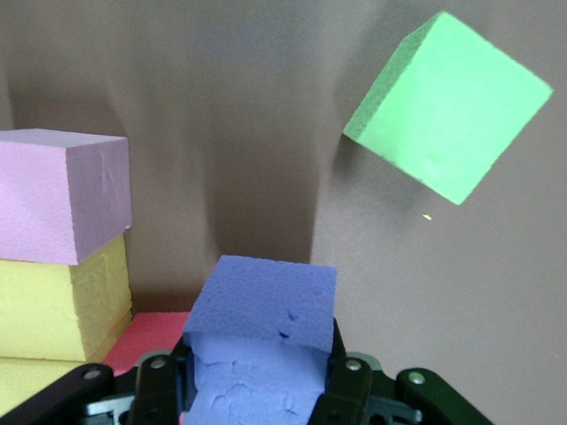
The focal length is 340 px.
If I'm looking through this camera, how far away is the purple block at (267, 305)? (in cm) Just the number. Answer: 14.0
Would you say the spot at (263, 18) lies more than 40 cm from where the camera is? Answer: no
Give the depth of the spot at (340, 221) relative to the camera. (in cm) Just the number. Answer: 22.5
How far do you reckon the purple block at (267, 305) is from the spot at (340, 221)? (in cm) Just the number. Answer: 10.1
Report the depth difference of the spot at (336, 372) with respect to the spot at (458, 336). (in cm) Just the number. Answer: -13.7
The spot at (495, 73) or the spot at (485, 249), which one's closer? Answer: spot at (495, 73)
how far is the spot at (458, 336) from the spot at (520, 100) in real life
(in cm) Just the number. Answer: 17.6
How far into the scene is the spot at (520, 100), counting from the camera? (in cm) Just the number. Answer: 14.3
